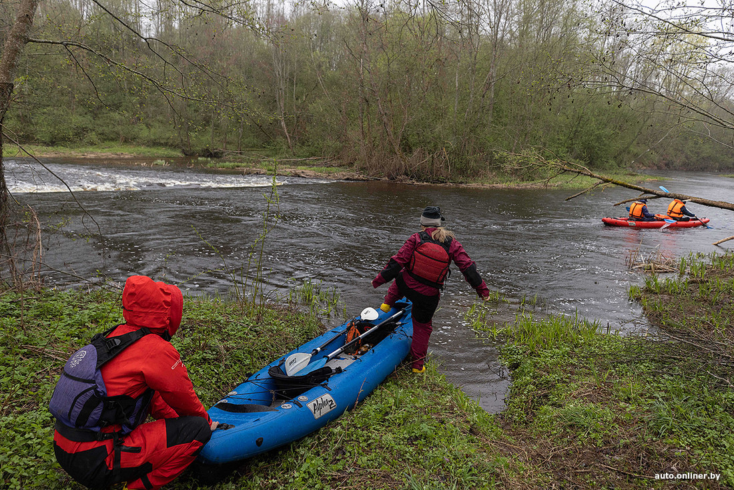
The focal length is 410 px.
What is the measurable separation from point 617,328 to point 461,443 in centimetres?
416

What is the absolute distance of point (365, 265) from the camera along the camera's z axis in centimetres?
898

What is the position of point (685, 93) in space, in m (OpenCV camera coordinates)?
(4.13, -1.97, 5.37)

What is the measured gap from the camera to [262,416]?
2996 mm

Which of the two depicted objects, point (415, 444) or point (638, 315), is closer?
point (415, 444)

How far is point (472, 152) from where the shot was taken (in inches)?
952

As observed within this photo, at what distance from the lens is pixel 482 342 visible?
5.50 meters

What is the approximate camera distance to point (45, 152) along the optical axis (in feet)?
77.4

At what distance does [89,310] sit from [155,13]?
390 cm

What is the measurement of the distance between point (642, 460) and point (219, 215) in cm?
1208

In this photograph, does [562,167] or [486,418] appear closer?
[486,418]

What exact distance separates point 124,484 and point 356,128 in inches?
980

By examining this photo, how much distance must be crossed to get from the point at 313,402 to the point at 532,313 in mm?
4263

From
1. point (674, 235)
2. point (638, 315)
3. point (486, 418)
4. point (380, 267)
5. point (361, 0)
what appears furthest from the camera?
point (674, 235)

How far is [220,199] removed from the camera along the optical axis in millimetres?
15289

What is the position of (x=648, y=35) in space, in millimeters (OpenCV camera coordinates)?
(3302, -2464, 4859)

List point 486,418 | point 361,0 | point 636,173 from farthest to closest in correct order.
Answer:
point 636,173 > point 361,0 > point 486,418

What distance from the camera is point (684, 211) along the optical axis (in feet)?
45.3

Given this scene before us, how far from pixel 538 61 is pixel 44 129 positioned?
90.4 ft

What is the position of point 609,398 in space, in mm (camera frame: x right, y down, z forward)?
(2131, 1351, 3637)

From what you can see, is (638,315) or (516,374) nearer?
(516,374)

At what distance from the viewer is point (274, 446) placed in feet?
9.62

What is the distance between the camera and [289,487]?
2604 millimetres
